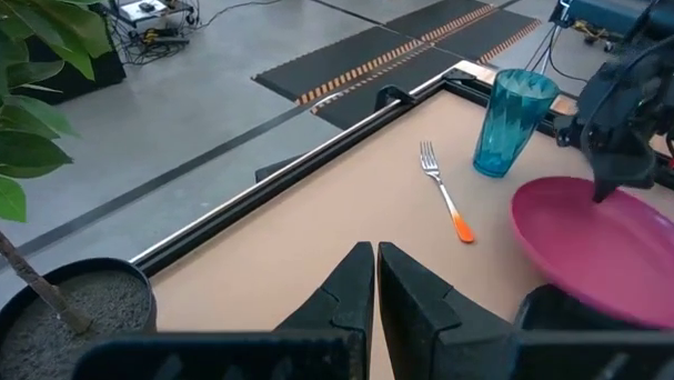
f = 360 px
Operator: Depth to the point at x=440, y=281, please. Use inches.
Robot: The depth is 3.0 inches.
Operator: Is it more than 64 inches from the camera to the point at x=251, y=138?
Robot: Yep
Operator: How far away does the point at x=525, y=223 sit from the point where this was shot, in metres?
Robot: Maybe 0.522 metres.
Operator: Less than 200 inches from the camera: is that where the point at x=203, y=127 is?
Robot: Yep
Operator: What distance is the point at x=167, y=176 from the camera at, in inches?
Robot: 79.6 inches or so.
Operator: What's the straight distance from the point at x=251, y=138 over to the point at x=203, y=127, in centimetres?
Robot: My estimate is 35.2 centimetres.
